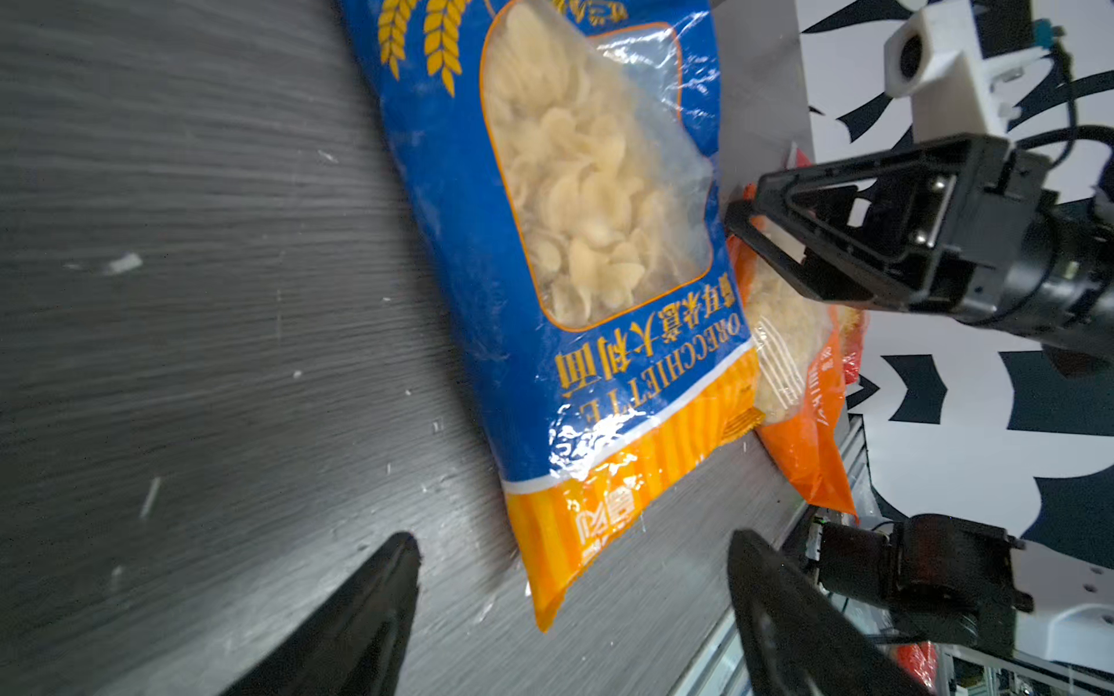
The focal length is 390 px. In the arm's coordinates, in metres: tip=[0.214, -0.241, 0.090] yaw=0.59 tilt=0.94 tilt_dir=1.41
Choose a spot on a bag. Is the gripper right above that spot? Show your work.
Bag: at (559, 177)
Spot straight below the gripper: (427, 499)
Gap right in the picture ≈ 0.027 m
Gap up in the picture ≈ 0.118 m
Picture right, in the arm's axes = (cos(yaw), sin(yaw)) = (cos(0.59), sin(0.59)) = (0.831, 0.556)
Picture up, in the arm's axes = (-sin(yaw), cos(yaw)) = (-0.556, 0.831)
Move = gap right × picture right + gap up × picture up = 0.027 × (0.831, 0.556) + 0.118 × (-0.556, 0.831) = (-0.043, 0.113) m
Target = tip + move = (0.214, -0.241) + (-0.043, 0.113) = (0.171, -0.128) m
Length of the move = √((-0.043)² + 0.113²) = 0.121 m
Lined up (within 0.02 m)? 0.121 ≥ 0.02, so no
